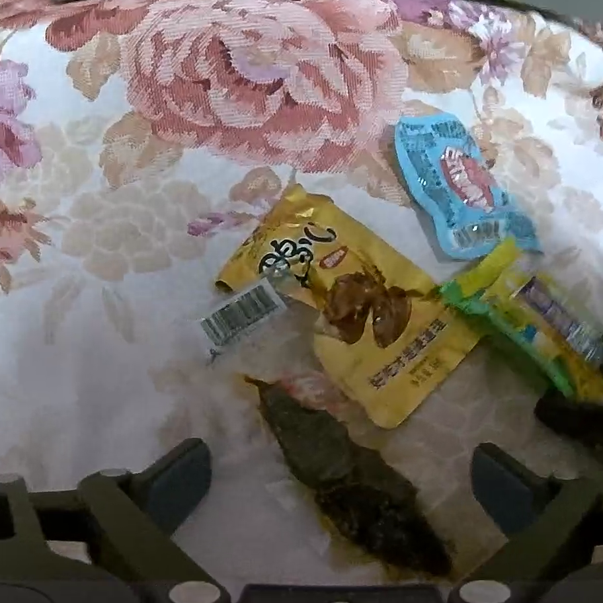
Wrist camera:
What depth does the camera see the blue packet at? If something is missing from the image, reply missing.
approx. 22.7 cm
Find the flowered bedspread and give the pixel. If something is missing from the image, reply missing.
4,273
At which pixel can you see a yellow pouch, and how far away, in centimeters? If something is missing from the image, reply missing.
369,327, 18.5 cm
